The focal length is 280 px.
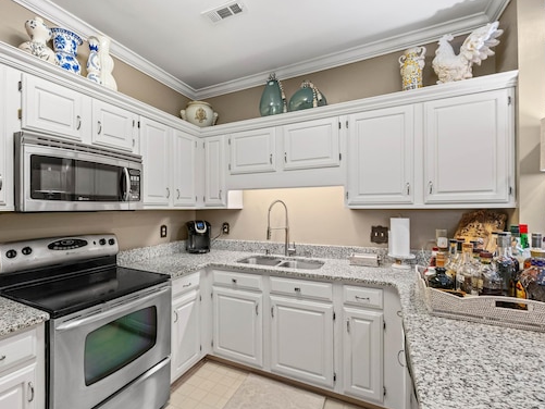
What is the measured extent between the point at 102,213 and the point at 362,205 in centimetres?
207

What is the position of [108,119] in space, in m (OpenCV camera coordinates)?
(-1.16, -0.60, 1.89)

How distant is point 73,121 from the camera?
65.3 inches

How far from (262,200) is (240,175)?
1.23 ft

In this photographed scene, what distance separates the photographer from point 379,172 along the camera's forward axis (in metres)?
2.25

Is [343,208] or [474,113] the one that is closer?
[474,113]

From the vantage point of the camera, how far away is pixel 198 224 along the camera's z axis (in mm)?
2829

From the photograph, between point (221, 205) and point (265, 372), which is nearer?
point (265, 372)

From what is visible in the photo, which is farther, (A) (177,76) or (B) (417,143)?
(A) (177,76)

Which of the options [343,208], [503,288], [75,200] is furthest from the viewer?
[343,208]

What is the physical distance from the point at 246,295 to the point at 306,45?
215 centimetres

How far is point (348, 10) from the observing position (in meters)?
2.07

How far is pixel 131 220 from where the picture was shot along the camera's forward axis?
94.1 inches

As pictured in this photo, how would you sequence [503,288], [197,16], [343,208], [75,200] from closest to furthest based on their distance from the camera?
1. [503,288]
2. [75,200]
3. [197,16]
4. [343,208]

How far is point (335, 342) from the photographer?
6.57ft

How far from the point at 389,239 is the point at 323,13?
1.75 metres

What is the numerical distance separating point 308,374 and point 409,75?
7.70 feet

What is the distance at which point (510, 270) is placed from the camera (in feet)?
4.06

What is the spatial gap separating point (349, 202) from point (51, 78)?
2.18 meters

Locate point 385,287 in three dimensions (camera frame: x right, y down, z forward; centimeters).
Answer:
(71, 54, 189)

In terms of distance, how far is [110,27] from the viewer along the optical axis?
2043 mm

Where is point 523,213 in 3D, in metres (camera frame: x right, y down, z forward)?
(1.52, 0.06, 1.91)

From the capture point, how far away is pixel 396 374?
72.9 inches
